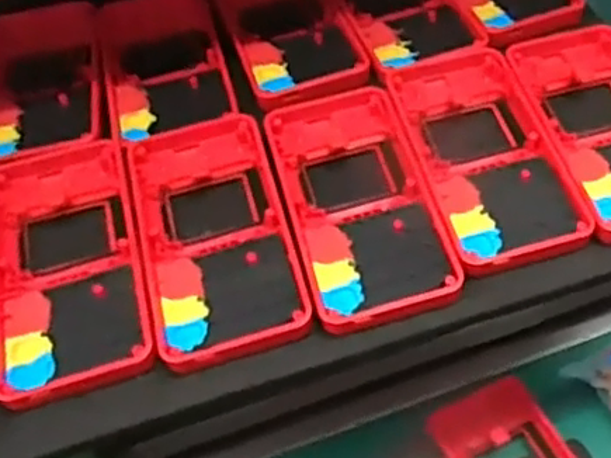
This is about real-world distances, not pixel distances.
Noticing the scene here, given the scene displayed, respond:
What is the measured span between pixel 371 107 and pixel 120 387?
17.1 centimetres

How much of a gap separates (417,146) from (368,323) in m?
0.094

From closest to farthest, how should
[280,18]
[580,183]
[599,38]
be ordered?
1. [580,183]
2. [599,38]
3. [280,18]

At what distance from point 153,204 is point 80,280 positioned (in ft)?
0.156

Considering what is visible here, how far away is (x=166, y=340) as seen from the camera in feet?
1.131

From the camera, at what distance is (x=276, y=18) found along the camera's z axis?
483mm

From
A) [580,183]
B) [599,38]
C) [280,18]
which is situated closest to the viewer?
[580,183]

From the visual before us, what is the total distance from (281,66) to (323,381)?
0.715 ft

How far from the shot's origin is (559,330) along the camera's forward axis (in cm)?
55.6

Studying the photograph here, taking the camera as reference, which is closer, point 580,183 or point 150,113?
point 580,183

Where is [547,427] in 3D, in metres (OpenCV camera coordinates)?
(0.143, 0.117, 0.481)

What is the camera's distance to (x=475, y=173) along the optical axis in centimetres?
37.9

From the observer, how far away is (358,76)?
0.430 metres

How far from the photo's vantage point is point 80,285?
0.365 meters

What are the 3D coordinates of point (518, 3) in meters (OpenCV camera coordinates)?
(0.122, -0.128, 0.455)

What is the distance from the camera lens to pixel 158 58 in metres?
0.493

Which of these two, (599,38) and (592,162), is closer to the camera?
(592,162)

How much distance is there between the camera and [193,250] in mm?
372

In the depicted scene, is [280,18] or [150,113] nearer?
[150,113]

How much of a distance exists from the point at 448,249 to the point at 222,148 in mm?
126

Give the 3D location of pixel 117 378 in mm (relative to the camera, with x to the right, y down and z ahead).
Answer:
(-72, 58, 339)

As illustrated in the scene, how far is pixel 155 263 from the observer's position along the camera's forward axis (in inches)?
14.43
